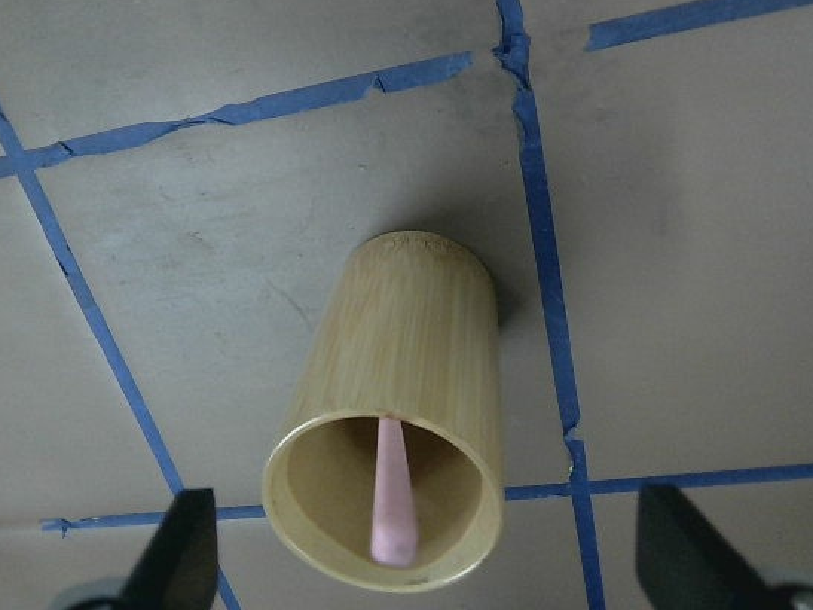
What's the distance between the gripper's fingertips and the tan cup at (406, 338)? From the fingertips, the distance to the tan cup at (406, 338) comes to 0.086 m.
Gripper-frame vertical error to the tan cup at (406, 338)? The up/down offset of the tan cup at (406, 338) from the tool axis, in the gripper's frame, is 0.021 m up.
